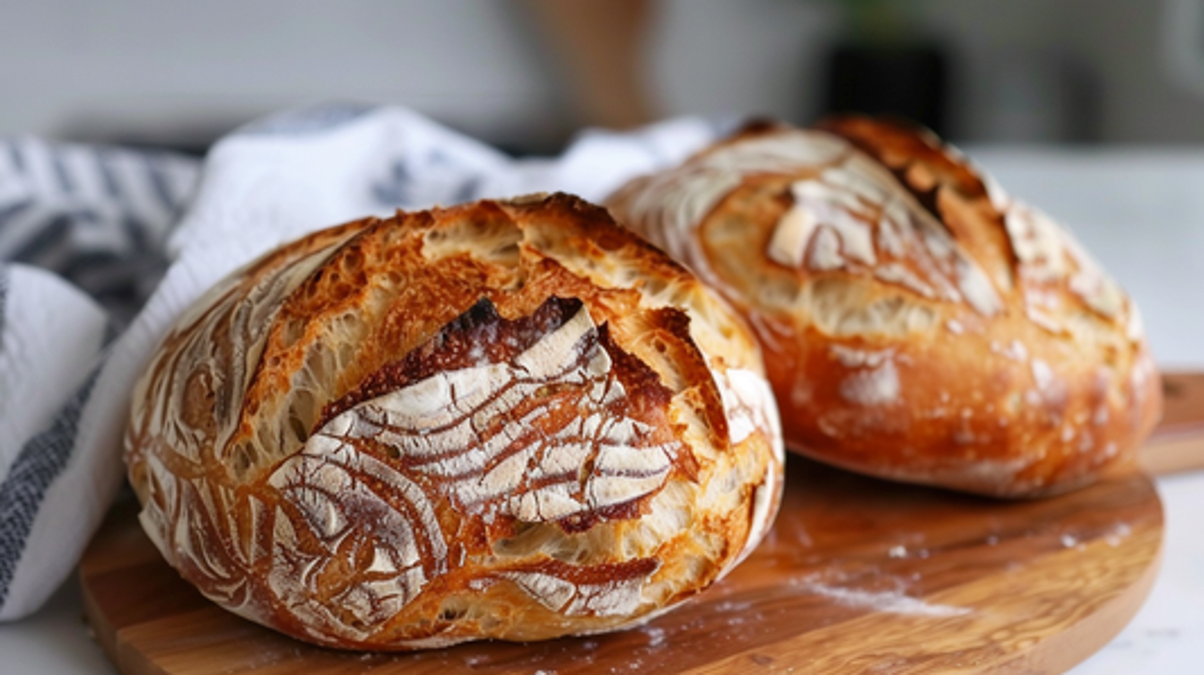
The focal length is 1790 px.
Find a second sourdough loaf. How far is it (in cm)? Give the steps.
Position in the image: (909, 308)
Edge pixels: (647, 177), (1135, 443)
Size in pixels = sqrt((1135 - 647)**2 + (443 - 177)**2) = 556 px
Physical size ~ 21.2 cm
Distance = focal length * physical size / size in pixels = 1790 * 21.2 / 556 = 68.3 cm
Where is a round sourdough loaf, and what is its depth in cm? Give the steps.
Position in the image: (457, 430)
Edge pixels: (127, 448), (773, 416)
Size in pixels = sqrt((773 - 127)**2 + (448 - 416)**2) = 647 px
Physical size ~ 20.3 cm
Distance = focal length * physical size / size in pixels = 1790 * 20.3 / 647 = 56.2 cm
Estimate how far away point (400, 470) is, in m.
0.548
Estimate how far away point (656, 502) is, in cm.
56.6
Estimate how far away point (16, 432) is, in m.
0.639
